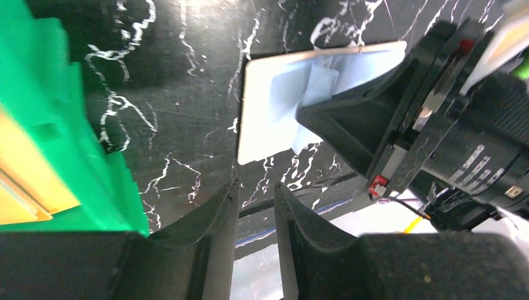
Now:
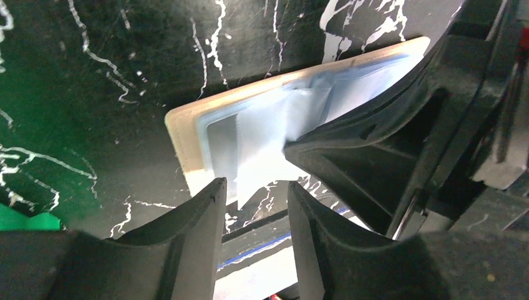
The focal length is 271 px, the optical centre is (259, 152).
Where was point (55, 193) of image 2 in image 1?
[127, 138]
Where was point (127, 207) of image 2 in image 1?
[166, 162]
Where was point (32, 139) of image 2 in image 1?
[132, 91]
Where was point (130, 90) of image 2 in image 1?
[196, 67]
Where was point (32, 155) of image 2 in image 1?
[127, 104]
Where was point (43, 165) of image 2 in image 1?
[130, 113]
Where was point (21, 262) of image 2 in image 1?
on the gripper
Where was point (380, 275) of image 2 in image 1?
on the gripper
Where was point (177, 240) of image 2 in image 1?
on the gripper
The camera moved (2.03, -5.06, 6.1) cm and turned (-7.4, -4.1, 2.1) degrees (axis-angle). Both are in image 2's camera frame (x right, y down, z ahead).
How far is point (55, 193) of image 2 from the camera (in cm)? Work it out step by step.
Match in image 1: (127, 138)
Lens distortion: small
With the camera's turn undone = (127, 138) rotated by (7.4, 4.1, -2.1) degrees = (148, 108)
Disparity in x = 148 − 55 = 93 px
Pixels from centre = 148 − 259 = -111 px
Depth = (focal length × move right − pixels from centre × move ahead) ÷ disparity = (271 × 2.03 − (-111) × 6.1) ÷ 93 = (550.13 − (-677.1)) ÷ 93 = 1227.23 ÷ 93 = 13.2 cm
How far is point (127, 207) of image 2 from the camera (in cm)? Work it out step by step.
Match in image 1: (166, 162)
Lens distortion: small
With the camera's turn undone = (166, 162) rotated by (7.4, 4.1, -2.1) degrees = (187, 130)
Disparity in y = 130 − 207 = -77 px
Pixels from centre = 130 − 152 = -22 px
Depth = (focal length × move down − pixels from centre × move ahead) ÷ disparity = (271 × (-5.06) − (-22) × 6.1) ÷ (-77) = (-1371.26 − (-134.2)) ÷ (-77) = -1237.06 ÷ (-77) = 16.1 cm
